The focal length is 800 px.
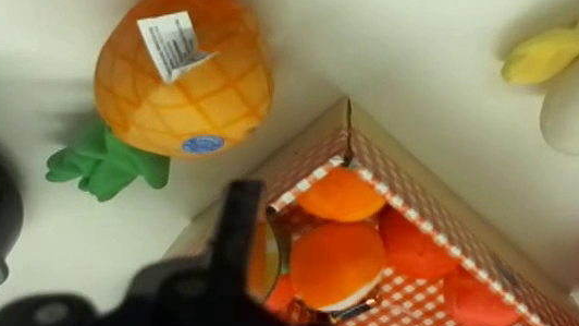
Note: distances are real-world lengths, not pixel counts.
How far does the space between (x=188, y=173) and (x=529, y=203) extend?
21.2 cm

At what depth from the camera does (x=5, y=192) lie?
47.8 centimetres

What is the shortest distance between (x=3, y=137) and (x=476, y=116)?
28.4 centimetres

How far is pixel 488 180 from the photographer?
1.593 feet

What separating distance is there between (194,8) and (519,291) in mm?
226

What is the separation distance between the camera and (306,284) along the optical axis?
1.469 feet

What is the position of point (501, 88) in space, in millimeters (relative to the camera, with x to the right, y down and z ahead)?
(120, -42, 447)

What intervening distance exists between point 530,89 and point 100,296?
0.324 m

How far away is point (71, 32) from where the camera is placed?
1.464ft

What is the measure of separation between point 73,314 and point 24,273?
0.477m

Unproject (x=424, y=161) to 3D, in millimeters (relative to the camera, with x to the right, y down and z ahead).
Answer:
(82, -1, 480)

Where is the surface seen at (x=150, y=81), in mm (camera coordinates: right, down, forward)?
(-62, -37, 357)

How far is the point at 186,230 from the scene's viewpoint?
0.513 meters

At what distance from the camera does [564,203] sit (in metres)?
0.492

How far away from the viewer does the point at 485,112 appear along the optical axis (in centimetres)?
45.7

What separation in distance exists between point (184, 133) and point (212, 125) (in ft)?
0.045

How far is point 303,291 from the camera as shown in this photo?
0.450 meters

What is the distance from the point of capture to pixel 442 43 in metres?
0.433
